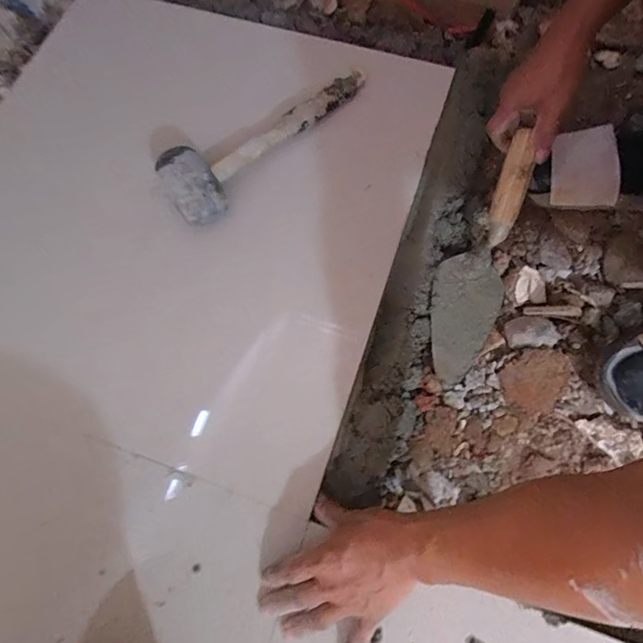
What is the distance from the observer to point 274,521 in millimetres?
435

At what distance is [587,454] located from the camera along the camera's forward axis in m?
0.472

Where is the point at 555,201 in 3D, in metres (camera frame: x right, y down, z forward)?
(0.292, -0.149, 0.491)

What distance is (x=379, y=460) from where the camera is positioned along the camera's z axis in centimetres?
45.0

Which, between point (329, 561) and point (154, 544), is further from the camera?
point (154, 544)

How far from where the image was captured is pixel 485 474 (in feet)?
1.528

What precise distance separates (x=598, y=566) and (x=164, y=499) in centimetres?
38.9

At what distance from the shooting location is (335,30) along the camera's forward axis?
616 millimetres

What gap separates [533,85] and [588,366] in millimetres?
326

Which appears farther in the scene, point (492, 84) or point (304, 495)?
point (492, 84)

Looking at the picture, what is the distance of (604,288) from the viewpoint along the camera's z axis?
48.8cm

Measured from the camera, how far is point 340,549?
1.234 feet

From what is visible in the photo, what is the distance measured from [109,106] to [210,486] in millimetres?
580

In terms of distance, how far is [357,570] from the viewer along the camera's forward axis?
37.0 centimetres

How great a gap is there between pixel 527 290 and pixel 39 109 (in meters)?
0.724

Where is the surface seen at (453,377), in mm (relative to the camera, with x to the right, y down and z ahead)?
(156, 63, 487)

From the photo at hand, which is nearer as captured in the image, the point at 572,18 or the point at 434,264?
the point at 572,18

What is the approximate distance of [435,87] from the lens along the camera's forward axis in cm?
54.5

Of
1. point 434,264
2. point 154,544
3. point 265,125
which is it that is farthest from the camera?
point 265,125

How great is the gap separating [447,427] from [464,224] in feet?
0.811

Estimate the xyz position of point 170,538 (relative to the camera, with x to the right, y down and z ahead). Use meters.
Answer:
(-0.147, 0.213, 0.448)

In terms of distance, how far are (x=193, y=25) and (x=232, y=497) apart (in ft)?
2.177

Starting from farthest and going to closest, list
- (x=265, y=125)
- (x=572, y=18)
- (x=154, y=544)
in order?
(x=265, y=125), (x=154, y=544), (x=572, y=18)
